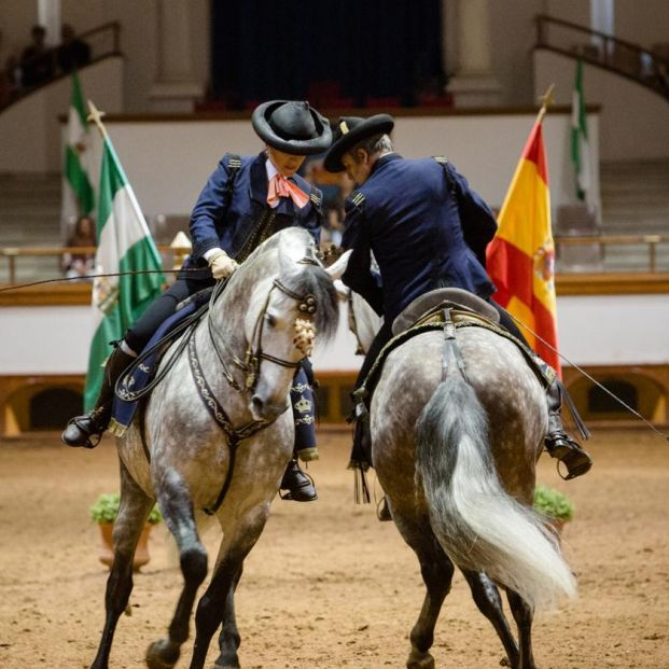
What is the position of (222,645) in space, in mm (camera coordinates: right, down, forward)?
(-501, 1391, 11060)

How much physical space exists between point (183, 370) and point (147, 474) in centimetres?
92

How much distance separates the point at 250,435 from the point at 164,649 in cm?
89

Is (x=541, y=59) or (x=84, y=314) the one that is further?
(x=541, y=59)

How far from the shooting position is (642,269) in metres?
33.5

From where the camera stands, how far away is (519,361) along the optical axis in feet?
31.4

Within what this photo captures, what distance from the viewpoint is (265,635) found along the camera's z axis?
12.7m

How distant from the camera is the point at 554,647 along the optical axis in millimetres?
11850

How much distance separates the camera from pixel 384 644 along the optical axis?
12212 millimetres

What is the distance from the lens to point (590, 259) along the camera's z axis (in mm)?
30371

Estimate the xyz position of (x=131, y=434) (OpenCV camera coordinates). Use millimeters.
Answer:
(-869, 430, 10623)

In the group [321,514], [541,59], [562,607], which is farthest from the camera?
[541,59]

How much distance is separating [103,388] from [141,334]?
0.53 m

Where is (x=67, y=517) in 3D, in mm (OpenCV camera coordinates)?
(-2190, 1502, 20298)

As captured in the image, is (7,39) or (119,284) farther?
(7,39)

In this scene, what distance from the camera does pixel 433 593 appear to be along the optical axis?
1018cm

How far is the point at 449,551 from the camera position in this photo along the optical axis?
8937 mm

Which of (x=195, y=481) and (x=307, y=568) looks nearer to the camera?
(x=195, y=481)

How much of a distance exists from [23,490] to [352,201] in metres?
12.9

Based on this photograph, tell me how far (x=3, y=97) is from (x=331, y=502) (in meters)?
22.9

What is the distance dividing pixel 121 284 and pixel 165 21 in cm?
2633

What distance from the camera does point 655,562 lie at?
1605 centimetres

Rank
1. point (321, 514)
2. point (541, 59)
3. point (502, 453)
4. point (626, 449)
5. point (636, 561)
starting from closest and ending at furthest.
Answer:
point (502, 453), point (636, 561), point (321, 514), point (626, 449), point (541, 59)
